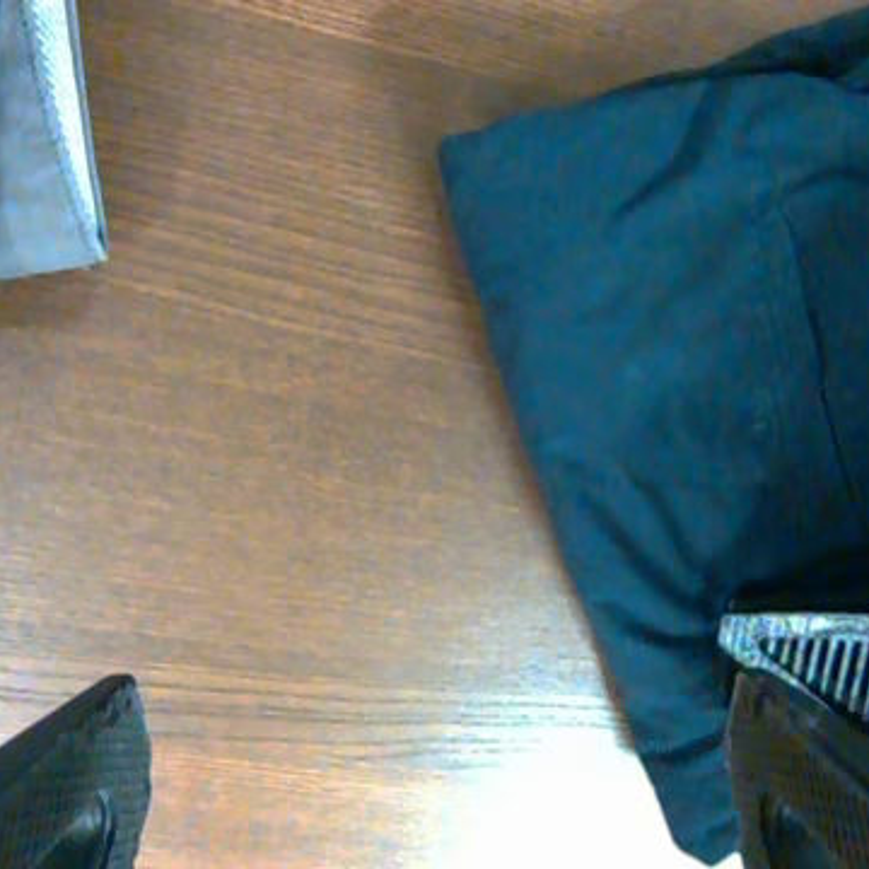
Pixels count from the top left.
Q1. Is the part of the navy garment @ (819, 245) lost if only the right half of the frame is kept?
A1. no

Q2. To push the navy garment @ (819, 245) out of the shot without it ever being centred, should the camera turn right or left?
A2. left

